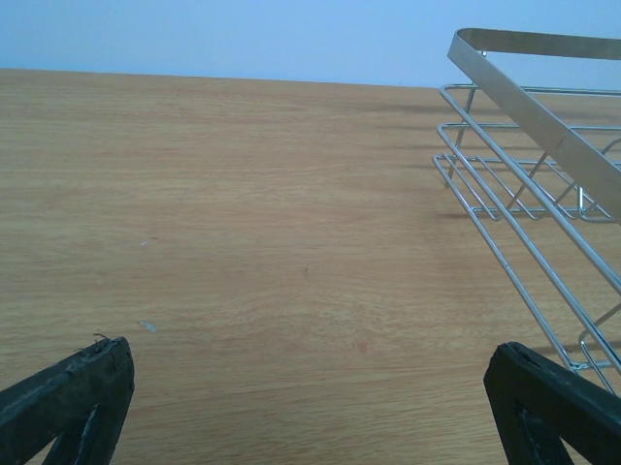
The camera depth at point (352, 269) is 23.7 centimetres.
The distance separating point (352, 269) and point (529, 268) is roughly 12.1 centimetres.
The nearer to the camera, of point (495, 217) and point (359, 404), is point (359, 404).
When point (41, 427) and point (529, 268) are compared by distance to the camera, the closer is point (41, 427).
In this image, the depth of point (126, 35) is roughly 37.4 centimetres.
